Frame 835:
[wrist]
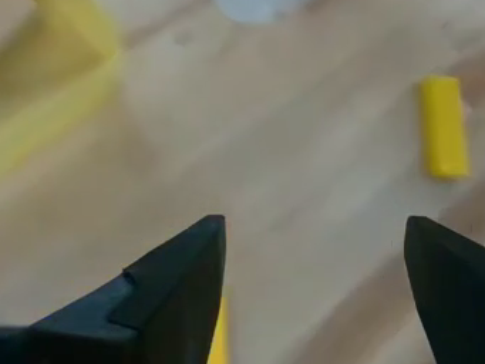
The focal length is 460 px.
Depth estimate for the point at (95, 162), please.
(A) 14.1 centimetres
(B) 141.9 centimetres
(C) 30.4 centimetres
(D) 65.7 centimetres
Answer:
C
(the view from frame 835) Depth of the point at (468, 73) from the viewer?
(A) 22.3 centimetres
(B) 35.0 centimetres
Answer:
B
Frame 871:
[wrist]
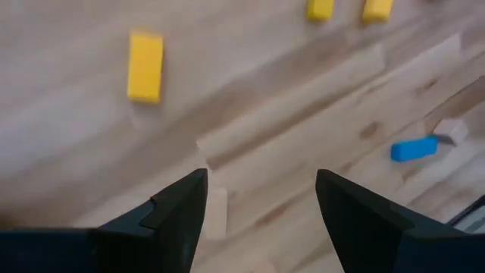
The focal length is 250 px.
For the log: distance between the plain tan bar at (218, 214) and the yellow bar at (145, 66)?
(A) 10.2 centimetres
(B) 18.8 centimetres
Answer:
B
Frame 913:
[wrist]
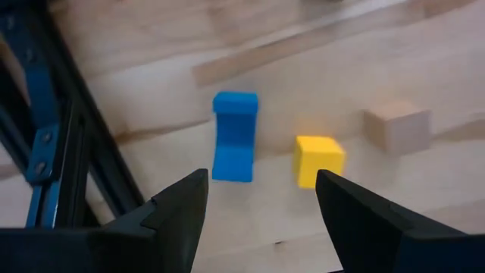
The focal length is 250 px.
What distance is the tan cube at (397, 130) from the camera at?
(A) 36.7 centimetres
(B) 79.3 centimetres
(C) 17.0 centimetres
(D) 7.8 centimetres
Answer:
C
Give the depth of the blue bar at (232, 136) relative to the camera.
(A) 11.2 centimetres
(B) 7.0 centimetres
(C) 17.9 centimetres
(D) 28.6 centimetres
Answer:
C
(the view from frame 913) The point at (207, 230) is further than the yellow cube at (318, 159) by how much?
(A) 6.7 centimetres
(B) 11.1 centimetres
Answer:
A
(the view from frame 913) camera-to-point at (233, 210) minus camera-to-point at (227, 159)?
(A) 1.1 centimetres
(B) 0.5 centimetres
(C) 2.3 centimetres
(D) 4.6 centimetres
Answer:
D
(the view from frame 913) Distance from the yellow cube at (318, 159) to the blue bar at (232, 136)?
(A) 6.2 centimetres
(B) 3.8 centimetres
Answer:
A
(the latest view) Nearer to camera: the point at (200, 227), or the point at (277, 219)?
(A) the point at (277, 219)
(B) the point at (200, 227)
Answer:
B
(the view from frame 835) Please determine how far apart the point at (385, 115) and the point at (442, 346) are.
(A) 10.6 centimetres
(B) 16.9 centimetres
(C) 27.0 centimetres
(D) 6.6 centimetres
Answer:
C
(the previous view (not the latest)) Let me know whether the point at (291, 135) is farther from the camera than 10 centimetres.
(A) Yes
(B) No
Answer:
A
